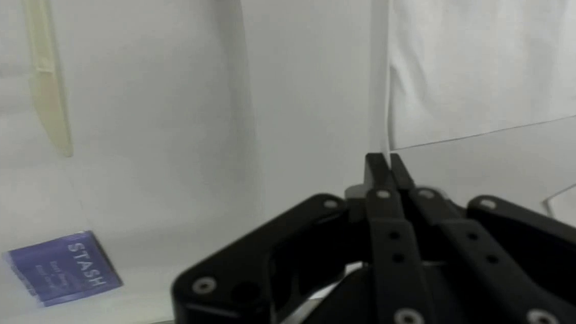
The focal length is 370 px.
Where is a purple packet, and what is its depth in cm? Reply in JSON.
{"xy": [62, 268], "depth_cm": 33.6}
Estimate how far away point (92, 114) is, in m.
0.276
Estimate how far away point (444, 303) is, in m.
0.083
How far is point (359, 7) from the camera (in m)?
0.259
